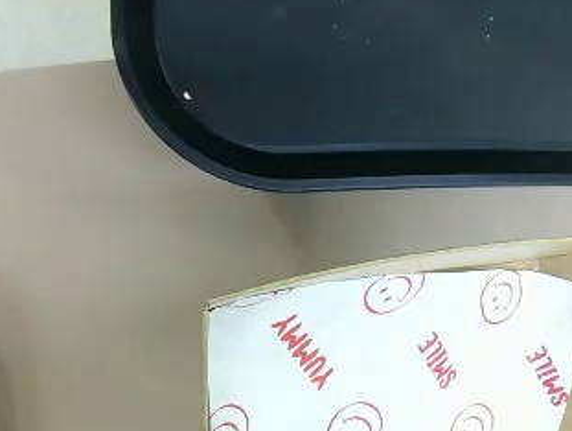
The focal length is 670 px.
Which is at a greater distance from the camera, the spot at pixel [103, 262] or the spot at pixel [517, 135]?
the spot at pixel [103, 262]
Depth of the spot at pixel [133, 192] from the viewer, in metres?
0.331 m
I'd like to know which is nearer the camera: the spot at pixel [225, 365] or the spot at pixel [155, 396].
the spot at pixel [225, 365]
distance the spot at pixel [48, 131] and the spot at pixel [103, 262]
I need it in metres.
0.074 m
